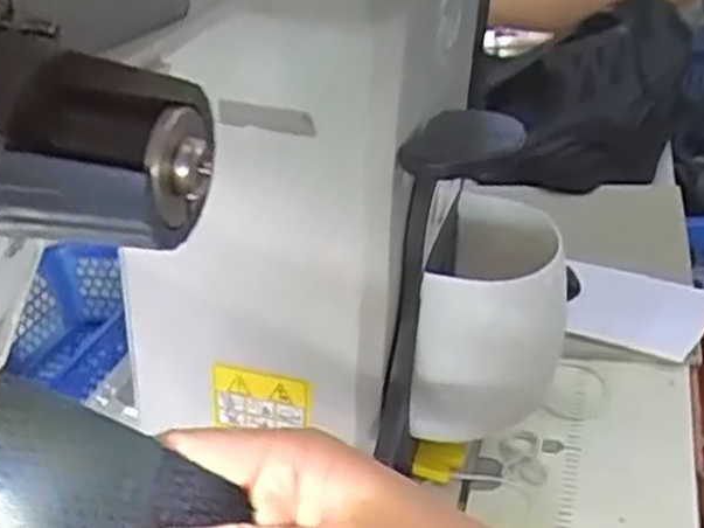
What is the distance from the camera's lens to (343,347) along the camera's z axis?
386mm

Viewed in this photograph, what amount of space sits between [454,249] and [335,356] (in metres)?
0.135

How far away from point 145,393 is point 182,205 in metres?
0.360

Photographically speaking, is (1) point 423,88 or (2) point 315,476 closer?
(2) point 315,476

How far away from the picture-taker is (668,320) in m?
0.596

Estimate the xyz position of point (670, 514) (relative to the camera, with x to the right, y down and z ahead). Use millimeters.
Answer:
(170, 134, 468)

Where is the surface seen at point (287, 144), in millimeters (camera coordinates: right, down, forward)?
(-25, -47, 337)

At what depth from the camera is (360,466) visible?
0.237m

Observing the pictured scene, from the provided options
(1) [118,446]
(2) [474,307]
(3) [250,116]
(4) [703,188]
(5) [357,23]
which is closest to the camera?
(1) [118,446]

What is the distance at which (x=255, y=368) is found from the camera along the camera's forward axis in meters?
0.407

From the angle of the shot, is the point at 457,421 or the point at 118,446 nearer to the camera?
the point at 118,446

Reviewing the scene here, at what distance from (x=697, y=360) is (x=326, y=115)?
35.4 centimetres

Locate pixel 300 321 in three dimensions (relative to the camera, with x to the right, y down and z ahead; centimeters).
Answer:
(-2.3, 2.6, 38.2)

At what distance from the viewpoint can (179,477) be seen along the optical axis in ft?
0.743

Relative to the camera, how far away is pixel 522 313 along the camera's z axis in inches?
16.20

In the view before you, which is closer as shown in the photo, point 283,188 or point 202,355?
point 283,188

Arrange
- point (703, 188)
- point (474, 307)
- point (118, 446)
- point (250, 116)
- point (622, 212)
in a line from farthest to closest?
point (703, 188) > point (622, 212) > point (474, 307) > point (250, 116) > point (118, 446)

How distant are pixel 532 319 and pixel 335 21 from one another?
18.5cm

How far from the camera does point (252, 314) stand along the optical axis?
387 millimetres

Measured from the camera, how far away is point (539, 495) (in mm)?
461

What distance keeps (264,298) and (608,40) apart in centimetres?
83.6

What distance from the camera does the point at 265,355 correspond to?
40.1 centimetres
